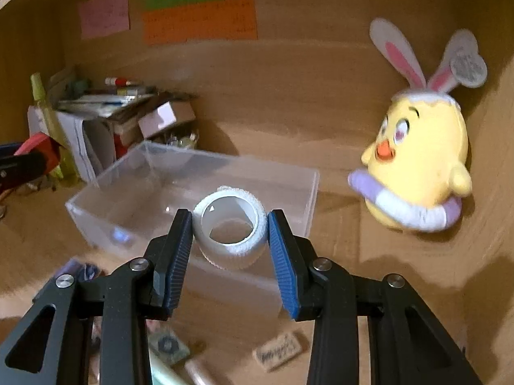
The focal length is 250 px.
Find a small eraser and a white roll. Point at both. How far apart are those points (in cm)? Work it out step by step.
Small eraser: pixel (285, 347), depth ~ 16.7 cm
White roll: pixel (222, 205), depth ~ 13.1 cm
Difference across the image ~ 14.9 cm
Depth difference = 16.7 - 13.1 = 3.6 cm
Distance = sqrt(difference across the image**2 + depth difference**2) = sqrt(14.9**2 + 3.6**2) = 15.3 cm
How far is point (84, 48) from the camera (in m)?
0.46
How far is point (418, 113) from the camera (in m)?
0.22
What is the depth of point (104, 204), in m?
0.30
